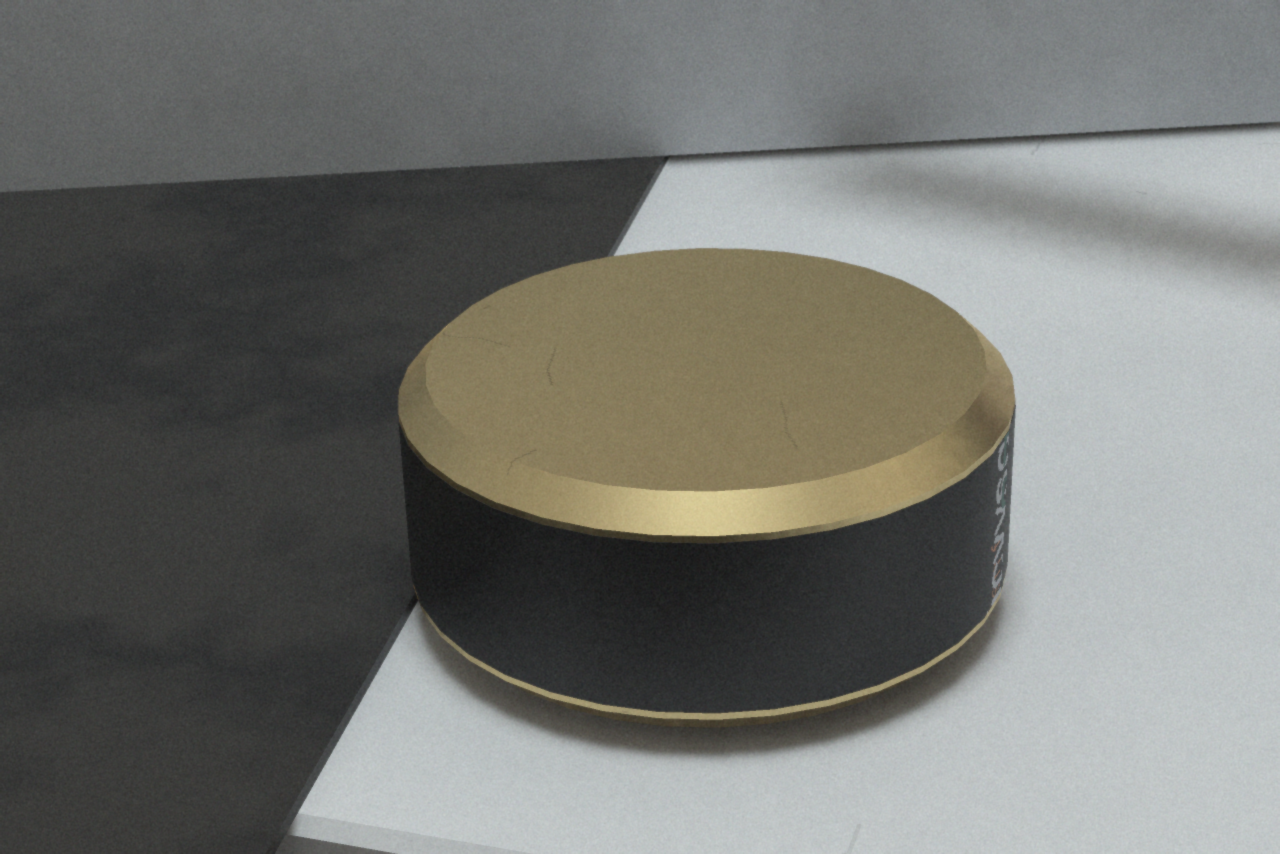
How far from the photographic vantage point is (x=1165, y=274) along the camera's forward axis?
0.432 m

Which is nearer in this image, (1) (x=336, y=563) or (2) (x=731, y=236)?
(1) (x=336, y=563)

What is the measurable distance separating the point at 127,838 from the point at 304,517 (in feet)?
0.263

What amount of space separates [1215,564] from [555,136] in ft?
0.642

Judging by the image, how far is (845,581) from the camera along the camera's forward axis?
11.45 inches

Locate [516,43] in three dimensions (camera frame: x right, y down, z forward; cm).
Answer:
(-2.5, -7.8, 47.5)

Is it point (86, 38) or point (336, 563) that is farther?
point (86, 38)

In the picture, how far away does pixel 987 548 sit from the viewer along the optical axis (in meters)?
0.309

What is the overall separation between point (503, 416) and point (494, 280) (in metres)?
0.130

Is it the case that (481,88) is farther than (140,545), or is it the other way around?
(481,88)

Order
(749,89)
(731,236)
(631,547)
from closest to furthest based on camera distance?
(631,547)
(731,236)
(749,89)

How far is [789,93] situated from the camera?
0.485 metres

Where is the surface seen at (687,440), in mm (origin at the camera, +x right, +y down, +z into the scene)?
(6, 2, 298)

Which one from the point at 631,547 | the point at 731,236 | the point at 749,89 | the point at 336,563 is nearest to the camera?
the point at 631,547

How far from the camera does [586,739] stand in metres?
0.304

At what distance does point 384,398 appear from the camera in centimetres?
39.0

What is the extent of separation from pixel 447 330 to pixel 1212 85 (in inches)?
8.96

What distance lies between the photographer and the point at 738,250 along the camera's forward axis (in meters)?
0.353

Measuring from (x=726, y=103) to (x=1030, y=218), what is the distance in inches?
2.75

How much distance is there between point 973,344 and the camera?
32.1cm

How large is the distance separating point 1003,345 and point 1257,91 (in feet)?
0.407

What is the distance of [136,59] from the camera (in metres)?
0.470

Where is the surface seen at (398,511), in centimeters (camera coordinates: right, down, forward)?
(-3.7, 1.3, 35.6)
